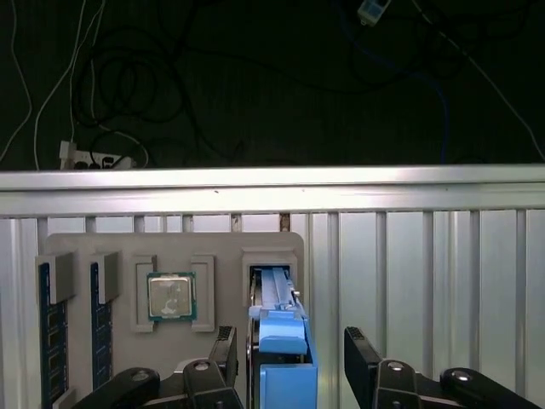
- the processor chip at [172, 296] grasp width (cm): 3.7
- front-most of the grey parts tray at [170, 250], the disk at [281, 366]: disk
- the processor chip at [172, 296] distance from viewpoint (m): 0.256
